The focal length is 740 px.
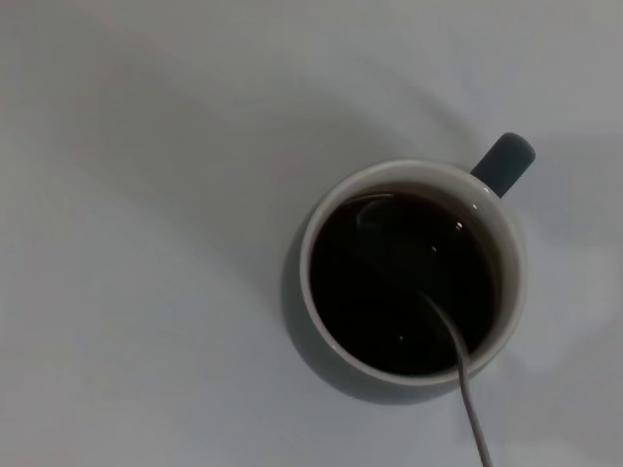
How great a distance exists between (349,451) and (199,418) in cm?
6.6

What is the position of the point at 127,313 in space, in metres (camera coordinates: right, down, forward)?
(-0.082, 0.036, 0.332)

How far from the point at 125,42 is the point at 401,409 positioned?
215mm

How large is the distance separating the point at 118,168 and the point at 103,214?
0.074 ft

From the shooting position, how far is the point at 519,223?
34.7cm

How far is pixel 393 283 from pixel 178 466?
0.120 meters

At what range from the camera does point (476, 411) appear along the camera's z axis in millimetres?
328

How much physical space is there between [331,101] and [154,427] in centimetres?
16.9

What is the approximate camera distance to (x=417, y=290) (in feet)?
1.010

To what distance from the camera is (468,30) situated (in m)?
0.367

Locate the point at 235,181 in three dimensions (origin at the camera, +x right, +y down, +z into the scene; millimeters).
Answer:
(-36, -24, 347)

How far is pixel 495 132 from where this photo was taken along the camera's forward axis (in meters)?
0.356

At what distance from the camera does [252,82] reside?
1.173 feet

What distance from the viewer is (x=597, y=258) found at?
13.55 inches

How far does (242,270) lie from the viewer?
338 mm

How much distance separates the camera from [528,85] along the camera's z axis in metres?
0.361

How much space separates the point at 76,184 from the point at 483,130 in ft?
0.631

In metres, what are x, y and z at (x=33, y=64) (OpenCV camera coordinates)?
(-0.131, -0.080, 0.356)
